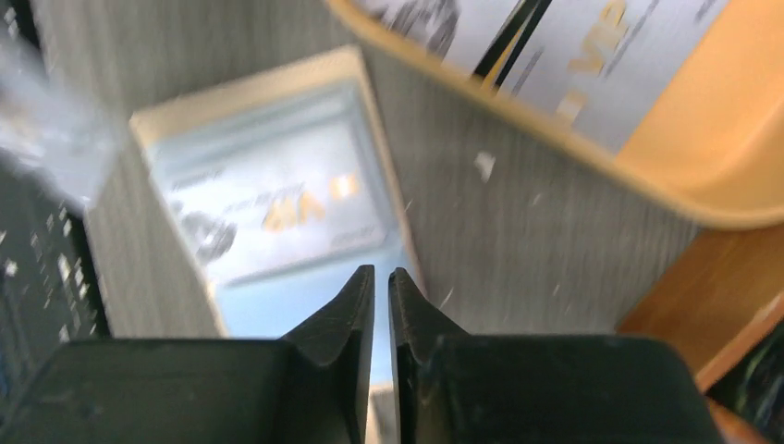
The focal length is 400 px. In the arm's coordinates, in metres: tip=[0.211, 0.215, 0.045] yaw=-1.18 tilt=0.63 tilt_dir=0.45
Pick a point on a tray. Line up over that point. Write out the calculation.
Tray: at (698, 159)
Going straight down, the gripper lands at: (383, 252)
Gap right in the picture: about 0.127 m
Gap up in the picture: about 0.041 m
Picture right, in the arm's axes = (cos(yaw), sin(yaw)) = (cos(-1.18), sin(-1.18)) = (0.381, -0.925)
Picture up, in the arm's axes = (-sin(yaw), cos(yaw)) = (0.925, 0.381)
Move = gap right * picture right + gap up * picture up = 0.127 * (0.381, -0.925) + 0.041 * (0.925, 0.381) = (0.086, -0.102) m
New position = tip + move = (0.211, 0.215) + (0.086, -0.102) = (0.297, 0.113) m
Distance to move = sqrt(0.086^2 + (-0.102)^2) = 0.133 m
Lined up to begin with (within 0.02 m)? 0.133 >= 0.02, so no
